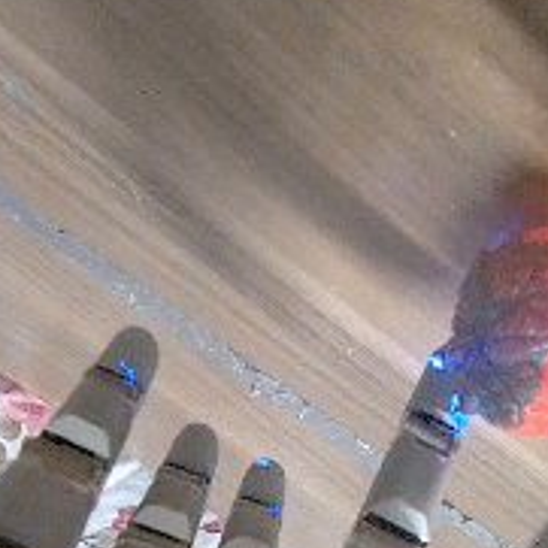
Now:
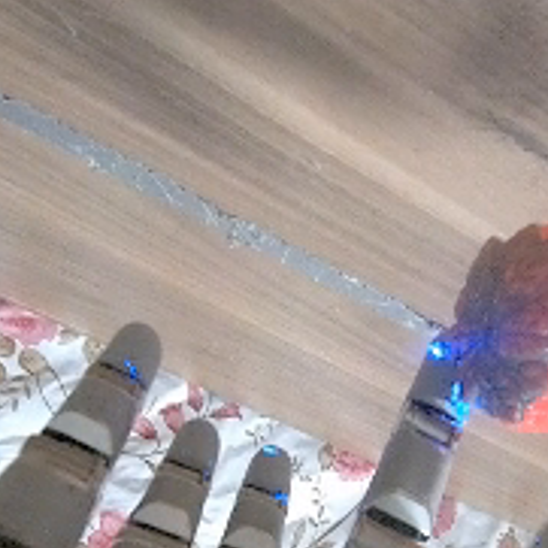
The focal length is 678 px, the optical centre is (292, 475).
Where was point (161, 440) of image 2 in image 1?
hidden
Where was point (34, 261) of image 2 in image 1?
[56, 362]
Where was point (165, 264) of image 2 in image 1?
[184, 393]
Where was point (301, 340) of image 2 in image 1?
[305, 484]
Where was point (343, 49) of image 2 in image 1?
[392, 269]
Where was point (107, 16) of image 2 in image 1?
[173, 193]
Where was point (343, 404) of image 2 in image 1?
[336, 544]
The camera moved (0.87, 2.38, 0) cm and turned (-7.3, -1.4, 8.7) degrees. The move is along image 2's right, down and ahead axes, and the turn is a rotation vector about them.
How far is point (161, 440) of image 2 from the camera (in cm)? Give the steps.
Same point in image 1: hidden, so can't triangulate
Depth ~ 52.7 cm
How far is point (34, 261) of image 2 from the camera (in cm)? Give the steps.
Same point in image 1: (56, 362)
Lens distortion: small, but non-square pixels can throw off triangulation
Depth ~ 39.2 cm
